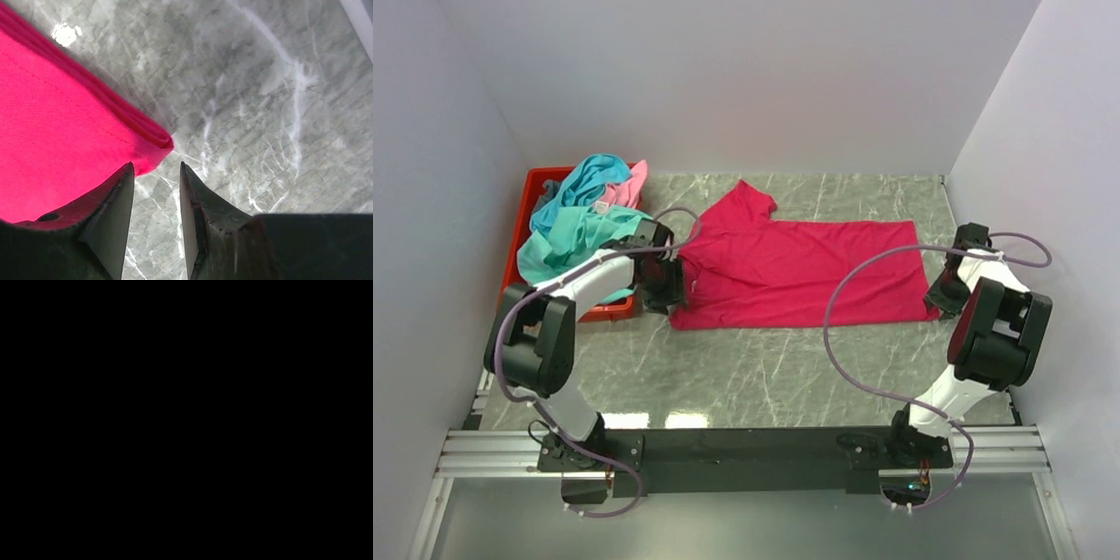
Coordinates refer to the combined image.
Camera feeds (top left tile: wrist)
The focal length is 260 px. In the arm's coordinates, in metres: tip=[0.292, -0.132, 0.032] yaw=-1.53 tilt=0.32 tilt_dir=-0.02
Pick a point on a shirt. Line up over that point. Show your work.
Shirt: pixel (27, 132)
Spot straight below the gripper: (156, 155)
Error right in the image ~ -0.076 m
Error up in the image ~ 0.016 m
Image right, in the arm's axes = (cos(yaw), sin(yaw)) = (cos(-1.53), sin(-1.53)) = (0.041, -0.999)
Image up, in the arm's axes = (-sin(yaw), cos(yaw)) = (0.999, 0.041)
Move = error right * image right + error up * image up = -0.076 * (0.041, -0.999) + 0.016 * (0.999, 0.041) = (0.013, 0.077) m
Goal = tip + move = (0.292, -0.132) + (0.013, 0.077) = (0.305, -0.055) m
Length of the move = sqrt(0.013**2 + 0.077**2) = 0.078 m
Already lined up (within 0.02 m)? 0.078 >= 0.02, so no
